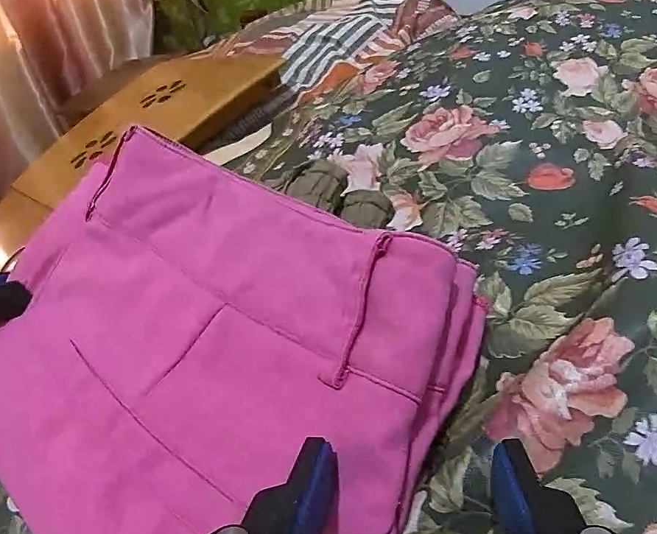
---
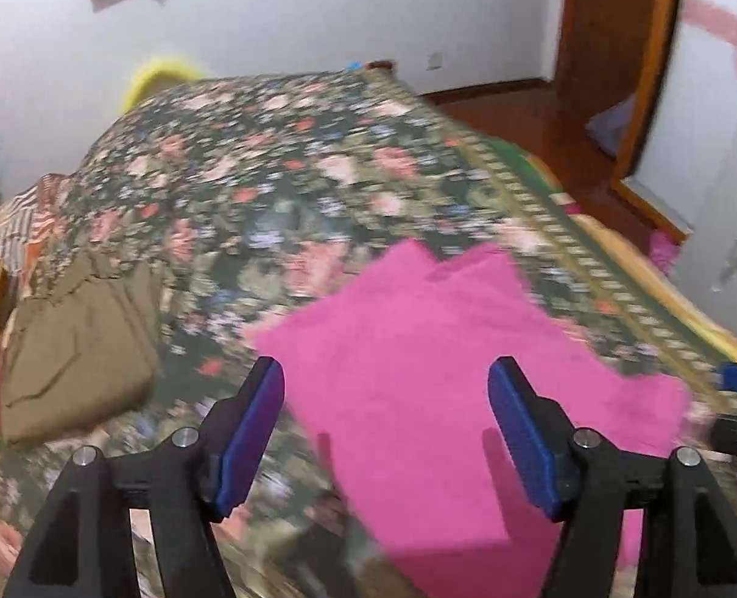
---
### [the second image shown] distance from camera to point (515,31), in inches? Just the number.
62.5

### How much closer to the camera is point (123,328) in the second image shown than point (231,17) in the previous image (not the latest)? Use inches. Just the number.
35.8

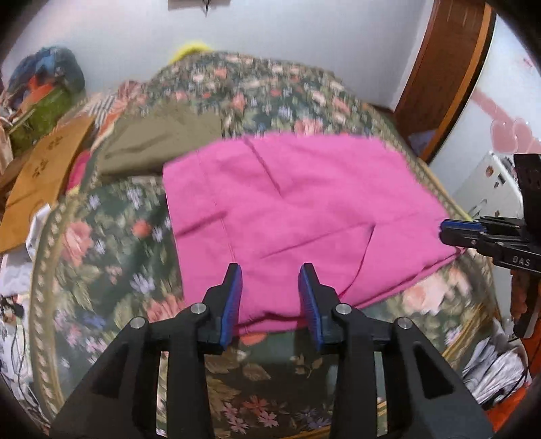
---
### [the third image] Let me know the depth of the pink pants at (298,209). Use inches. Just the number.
6.4

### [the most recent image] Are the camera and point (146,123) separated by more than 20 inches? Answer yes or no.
no

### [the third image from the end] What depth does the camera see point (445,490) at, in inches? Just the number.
4.7

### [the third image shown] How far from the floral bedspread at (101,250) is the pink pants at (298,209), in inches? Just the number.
8.2

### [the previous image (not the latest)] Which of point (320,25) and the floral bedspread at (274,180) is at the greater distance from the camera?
point (320,25)

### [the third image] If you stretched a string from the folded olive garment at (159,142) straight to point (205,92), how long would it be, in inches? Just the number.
12.0

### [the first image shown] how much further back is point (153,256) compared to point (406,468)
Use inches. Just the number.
2.2

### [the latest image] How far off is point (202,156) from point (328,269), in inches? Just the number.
6.5

